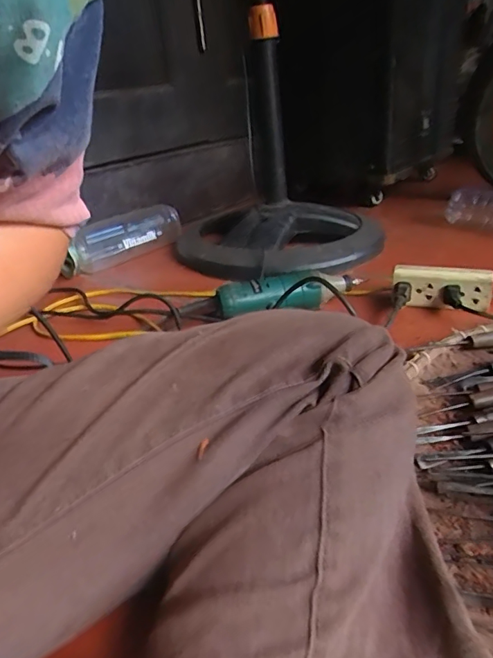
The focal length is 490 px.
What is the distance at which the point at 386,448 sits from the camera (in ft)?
0.927

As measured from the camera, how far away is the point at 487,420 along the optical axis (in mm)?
430

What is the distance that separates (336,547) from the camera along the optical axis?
238mm

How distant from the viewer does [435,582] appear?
269 mm

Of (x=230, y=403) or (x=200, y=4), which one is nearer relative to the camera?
(x=230, y=403)

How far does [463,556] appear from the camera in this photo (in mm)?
326

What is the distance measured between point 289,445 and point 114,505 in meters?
0.098

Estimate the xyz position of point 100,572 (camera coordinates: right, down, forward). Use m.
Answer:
(-0.076, 0.128, 0.257)

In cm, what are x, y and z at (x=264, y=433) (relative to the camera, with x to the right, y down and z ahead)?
(1.0, 5.9, 27.6)

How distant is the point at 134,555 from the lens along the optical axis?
264mm

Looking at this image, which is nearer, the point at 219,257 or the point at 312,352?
the point at 312,352

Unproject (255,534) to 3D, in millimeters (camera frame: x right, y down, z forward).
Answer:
(5, 101, 242)

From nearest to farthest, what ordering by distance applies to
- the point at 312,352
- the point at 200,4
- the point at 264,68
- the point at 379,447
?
the point at 379,447 → the point at 312,352 → the point at 264,68 → the point at 200,4

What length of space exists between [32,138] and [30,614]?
23.2 centimetres

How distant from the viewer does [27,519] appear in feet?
0.799

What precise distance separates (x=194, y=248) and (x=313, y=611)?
0.784 meters

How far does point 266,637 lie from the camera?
0.210 metres

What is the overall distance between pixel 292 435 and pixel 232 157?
3.317 ft

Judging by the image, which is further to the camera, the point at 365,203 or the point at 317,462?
the point at 365,203

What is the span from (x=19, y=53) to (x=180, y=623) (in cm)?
25.1

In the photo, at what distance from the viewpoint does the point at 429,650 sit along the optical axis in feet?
0.818

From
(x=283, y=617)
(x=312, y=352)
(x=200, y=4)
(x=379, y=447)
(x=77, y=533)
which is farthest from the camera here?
(x=200, y=4)

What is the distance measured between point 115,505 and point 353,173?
1097 mm
